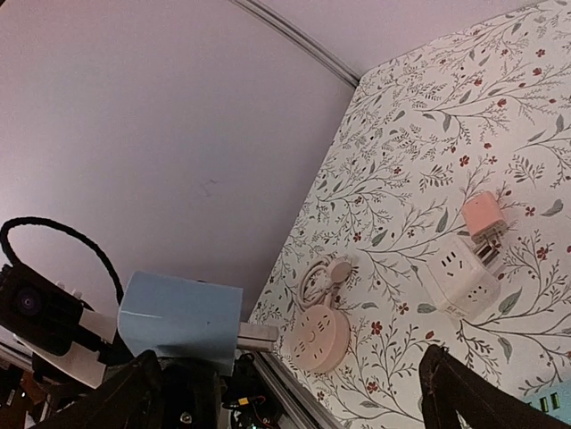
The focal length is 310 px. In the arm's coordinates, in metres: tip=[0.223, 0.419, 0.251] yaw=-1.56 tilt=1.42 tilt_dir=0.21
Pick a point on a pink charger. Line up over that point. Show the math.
Pink charger: pixel (483, 214)
Spot straight below the gripper: (510, 395)
Gap right in the picture ≈ 0.061 m, after correcting for the viewing angle (in raw pixels, the point is left of the landing spot)
Gap up in the picture ≈ 0.172 m
Picture right, in the arm's axes = (cos(yaw), sin(yaw)) = (cos(-1.56), sin(-1.56)) = (0.011, -1.000)
Picture up, in the arm's axes = (-sin(yaw), cos(yaw)) = (1.000, 0.011)
Move = gap right × picture right + gap up × picture up = 0.061 × (0.011, -1.000) + 0.172 × (1.000, 0.011) = (0.173, -0.059) m
Target = tip + move = (0.223, 0.419) + (0.173, -0.059) = (0.396, 0.360) m
Length of the move = √(0.173² + (-0.059)²) = 0.183 m
Lined up already (within 0.02 m)? 0.183 ≥ 0.02, so no
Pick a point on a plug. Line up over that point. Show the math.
Plug: pixel (462, 288)
Spot straight below the gripper: (510, 395)
Gap right in the picture ≈ 0.010 m, after correcting for the viewing angle (in raw pixels, the point is left of the landing spot)
Gap up in the picture ≈ 0.100 m
Picture right, in the arm's axes = (cos(yaw), sin(yaw)) = (cos(-1.56), sin(-1.56)) = (0.011, -1.000)
Picture up, in the arm's axes = (-sin(yaw), cos(yaw)) = (1.000, 0.011)
Move = gap right × picture right + gap up × picture up = 0.010 × (0.011, -1.000) + 0.100 × (1.000, 0.011) = (0.100, -0.009) m
Target = tip + move = (0.223, 0.419) + (0.100, -0.009) = (0.323, 0.410) m
Length of the move = √(0.100² + (-0.009)²) = 0.100 m
Lined up already (within 0.02 m)? 0.100 ≥ 0.02, so no
